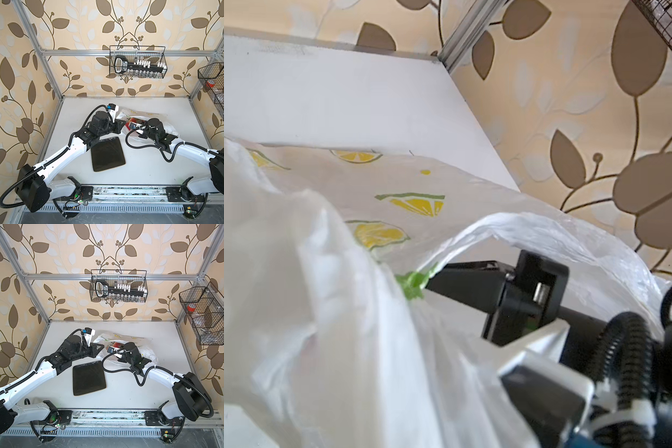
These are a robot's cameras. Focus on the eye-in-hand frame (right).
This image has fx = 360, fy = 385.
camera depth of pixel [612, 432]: 13.3 centimetres
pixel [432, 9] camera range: 67.6 centimetres
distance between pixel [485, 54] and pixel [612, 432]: 76.1 centimetres
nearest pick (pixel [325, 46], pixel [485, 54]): Pixel [325, 46]
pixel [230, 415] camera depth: 26.9 centimetres
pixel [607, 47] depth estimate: 63.7 centimetres
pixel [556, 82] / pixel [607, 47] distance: 9.8 centimetres
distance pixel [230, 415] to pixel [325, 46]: 51.7 centimetres
